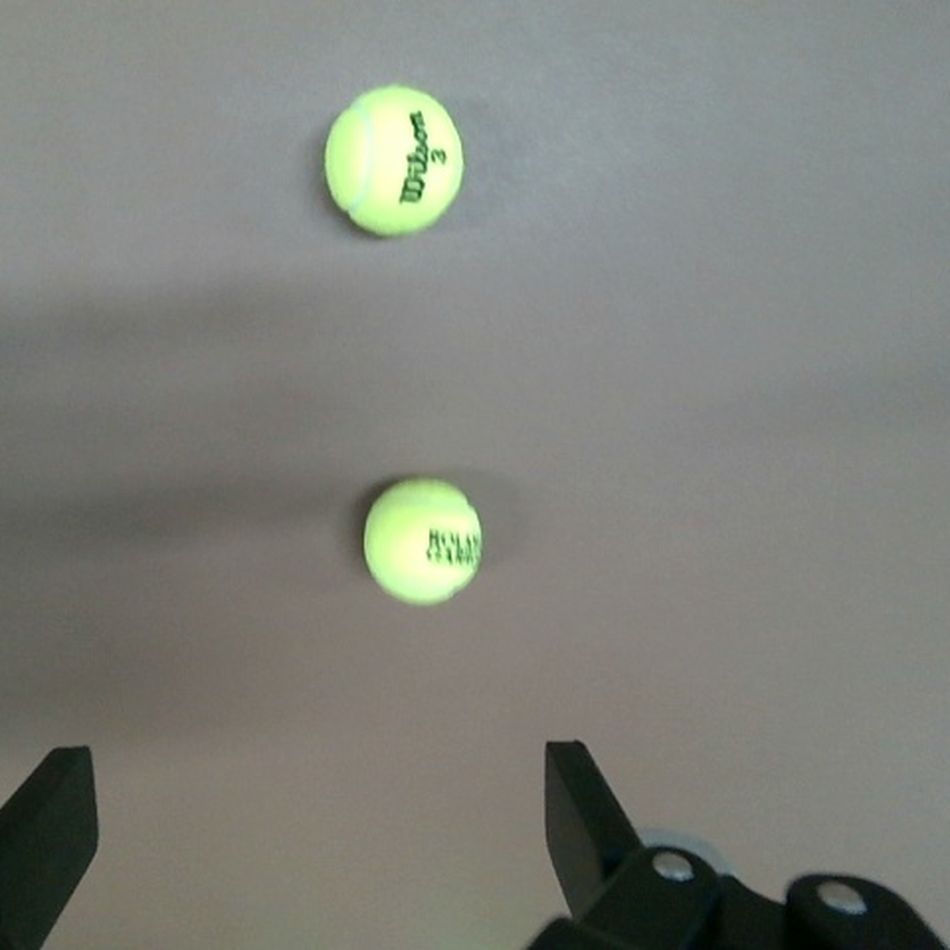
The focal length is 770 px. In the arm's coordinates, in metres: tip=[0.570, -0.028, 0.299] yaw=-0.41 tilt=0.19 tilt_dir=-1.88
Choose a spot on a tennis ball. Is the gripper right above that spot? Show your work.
Tennis ball: pixel (394, 149)
Going straight down, the gripper lands at: (336, 425)
Gap right in the image ≈ 0.032 m
Gap up in the image ≈ 0.146 m
Image right, in the arm's axes = (cos(yaw), sin(yaw)) = (cos(-0.41), sin(-0.41)) = (0.917, -0.399)
Image up, in the arm's axes = (-sin(yaw), cos(yaw)) = (0.399, 0.917)
Move = gap right × image right + gap up × image up = 0.032 × (0.917, -0.399) + 0.146 × (0.399, 0.917) = (0.088, 0.121) m
Goal = tip + move = (0.570, -0.028) + (0.088, 0.121) = (0.658, 0.093) m
Length of the move = √(0.088² + 0.121²) = 0.150 m
Lined up (within 0.02 m)? 0.150 ≥ 0.02, so no
